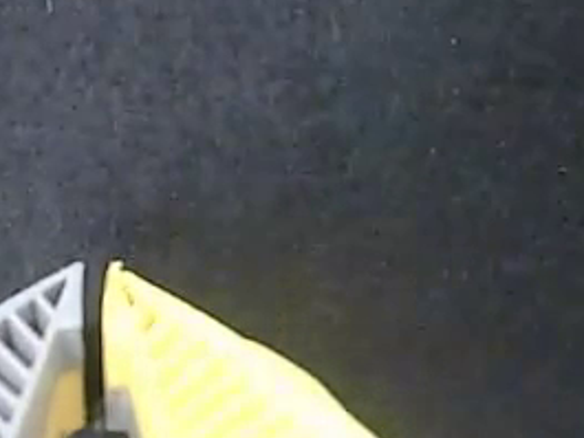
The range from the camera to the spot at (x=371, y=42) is 14.1 centimetres.
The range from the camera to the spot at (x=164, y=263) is 13.6 centimetres.
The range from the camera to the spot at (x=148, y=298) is 11.9 centimetres.
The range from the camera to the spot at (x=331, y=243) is 13.9 centimetres.
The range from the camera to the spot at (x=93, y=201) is 13.5 centimetres.
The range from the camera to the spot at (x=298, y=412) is 10.1 centimetres.
